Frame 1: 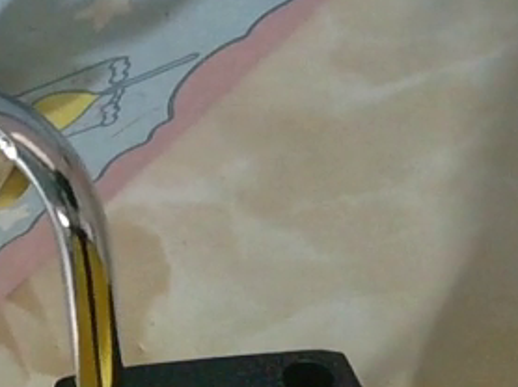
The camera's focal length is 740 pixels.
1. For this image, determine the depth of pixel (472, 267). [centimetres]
9.7
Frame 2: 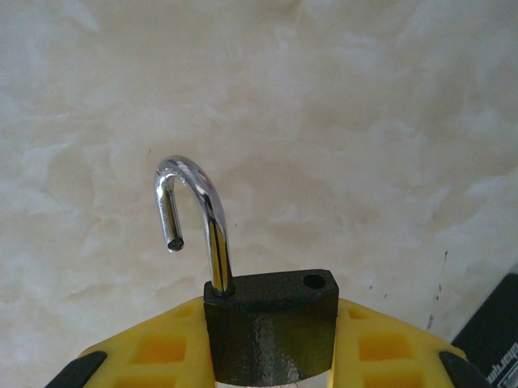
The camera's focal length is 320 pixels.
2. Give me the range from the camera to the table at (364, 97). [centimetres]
13.7
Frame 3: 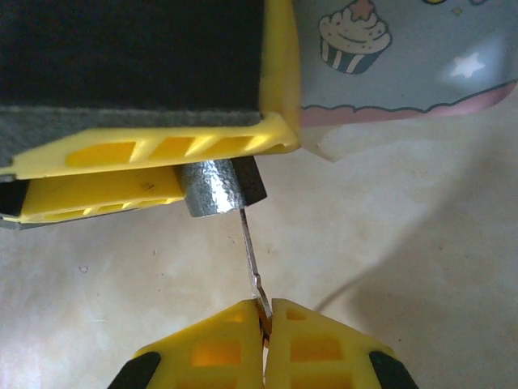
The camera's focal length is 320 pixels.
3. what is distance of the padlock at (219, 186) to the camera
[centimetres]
7.6
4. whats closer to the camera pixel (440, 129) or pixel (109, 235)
pixel (440, 129)
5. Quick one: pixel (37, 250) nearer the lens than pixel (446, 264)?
no
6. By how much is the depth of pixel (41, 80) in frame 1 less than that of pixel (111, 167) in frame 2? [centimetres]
5.3
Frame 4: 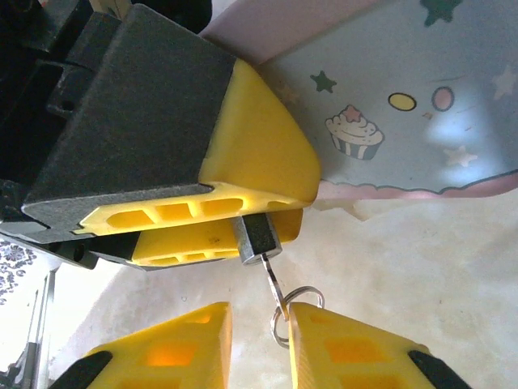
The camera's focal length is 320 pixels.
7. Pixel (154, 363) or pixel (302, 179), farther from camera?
pixel (302, 179)
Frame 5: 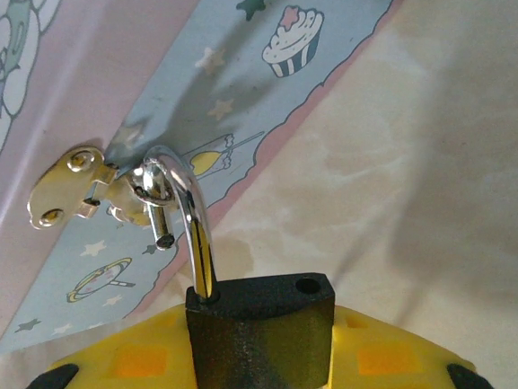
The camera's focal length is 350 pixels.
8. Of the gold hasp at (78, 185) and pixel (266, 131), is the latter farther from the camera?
yes
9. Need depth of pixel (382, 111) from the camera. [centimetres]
10.0
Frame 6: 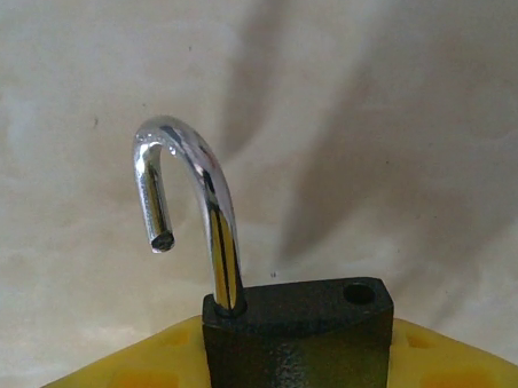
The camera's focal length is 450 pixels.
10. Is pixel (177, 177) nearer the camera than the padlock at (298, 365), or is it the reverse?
padlock at (298, 365)
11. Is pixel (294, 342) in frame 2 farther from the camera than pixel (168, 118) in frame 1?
no
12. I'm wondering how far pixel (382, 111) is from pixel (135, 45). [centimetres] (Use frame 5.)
6.8
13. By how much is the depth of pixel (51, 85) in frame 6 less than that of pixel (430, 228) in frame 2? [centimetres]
5.4
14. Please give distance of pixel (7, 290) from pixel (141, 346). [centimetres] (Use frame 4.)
69.2
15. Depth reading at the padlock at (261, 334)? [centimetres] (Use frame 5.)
7.3
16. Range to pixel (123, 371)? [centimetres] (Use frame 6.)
7.2
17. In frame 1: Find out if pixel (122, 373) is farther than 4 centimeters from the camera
yes
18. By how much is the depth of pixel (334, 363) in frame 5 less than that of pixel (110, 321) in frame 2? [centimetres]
8.0
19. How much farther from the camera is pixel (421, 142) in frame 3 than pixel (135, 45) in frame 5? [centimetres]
4.0
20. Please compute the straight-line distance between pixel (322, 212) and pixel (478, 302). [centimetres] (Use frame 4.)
7.9
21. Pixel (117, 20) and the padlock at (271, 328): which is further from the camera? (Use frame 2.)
pixel (117, 20)
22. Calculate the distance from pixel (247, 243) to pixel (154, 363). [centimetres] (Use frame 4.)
3.9
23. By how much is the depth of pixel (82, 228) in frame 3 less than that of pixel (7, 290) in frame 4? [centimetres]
40.6
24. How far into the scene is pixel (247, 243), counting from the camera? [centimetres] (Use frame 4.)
9.1
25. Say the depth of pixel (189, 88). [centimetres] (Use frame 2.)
13.6
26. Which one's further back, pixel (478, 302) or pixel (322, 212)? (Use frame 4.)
pixel (322, 212)
